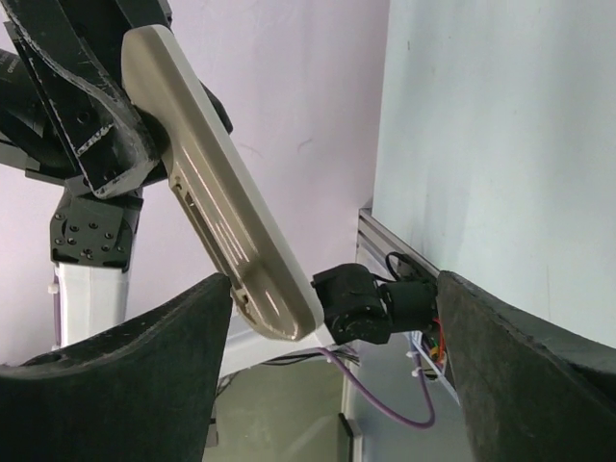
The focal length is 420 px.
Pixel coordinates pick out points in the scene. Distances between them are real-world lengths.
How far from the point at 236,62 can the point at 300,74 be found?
0.353ft

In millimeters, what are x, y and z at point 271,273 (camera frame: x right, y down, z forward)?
(-13, 15, 150)

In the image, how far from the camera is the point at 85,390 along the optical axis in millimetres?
65

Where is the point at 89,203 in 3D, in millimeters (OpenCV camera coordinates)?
(-158, -20, 308)

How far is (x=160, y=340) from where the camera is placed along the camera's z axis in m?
0.091

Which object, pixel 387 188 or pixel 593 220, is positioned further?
pixel 387 188

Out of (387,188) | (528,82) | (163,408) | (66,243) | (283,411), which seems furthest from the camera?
(283,411)

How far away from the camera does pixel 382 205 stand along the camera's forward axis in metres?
0.690

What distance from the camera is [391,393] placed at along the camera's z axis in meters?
0.671

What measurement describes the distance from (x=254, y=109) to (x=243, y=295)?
1.961 ft

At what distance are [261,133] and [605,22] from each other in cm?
53.6

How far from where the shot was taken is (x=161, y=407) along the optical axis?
9.1 centimetres

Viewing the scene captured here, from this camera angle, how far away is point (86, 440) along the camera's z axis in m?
0.066

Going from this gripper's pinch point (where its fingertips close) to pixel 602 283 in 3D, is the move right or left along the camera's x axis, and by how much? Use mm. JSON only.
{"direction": "right", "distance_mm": 201}

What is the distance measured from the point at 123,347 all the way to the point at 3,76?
0.261 metres

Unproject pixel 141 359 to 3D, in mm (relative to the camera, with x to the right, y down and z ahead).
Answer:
(-32, 25, 82)

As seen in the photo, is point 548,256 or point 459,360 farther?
point 548,256

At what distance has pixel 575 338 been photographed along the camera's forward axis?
0.084 m

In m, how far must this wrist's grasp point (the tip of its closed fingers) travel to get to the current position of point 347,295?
0.322

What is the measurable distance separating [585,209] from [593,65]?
0.340 feet

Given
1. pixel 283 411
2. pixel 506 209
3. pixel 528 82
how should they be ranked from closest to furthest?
pixel 528 82
pixel 506 209
pixel 283 411

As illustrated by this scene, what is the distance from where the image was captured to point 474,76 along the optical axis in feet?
1.394

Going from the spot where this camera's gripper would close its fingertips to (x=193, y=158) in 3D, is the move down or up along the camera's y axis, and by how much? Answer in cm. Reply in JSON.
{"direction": "up", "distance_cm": 4.4}

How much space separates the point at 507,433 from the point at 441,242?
1.424 feet

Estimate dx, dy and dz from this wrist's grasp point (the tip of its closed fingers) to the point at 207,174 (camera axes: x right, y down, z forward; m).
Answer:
(-0.046, -0.038, 0.003)

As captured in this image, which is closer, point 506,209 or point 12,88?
point 12,88

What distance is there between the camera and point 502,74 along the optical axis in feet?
1.251
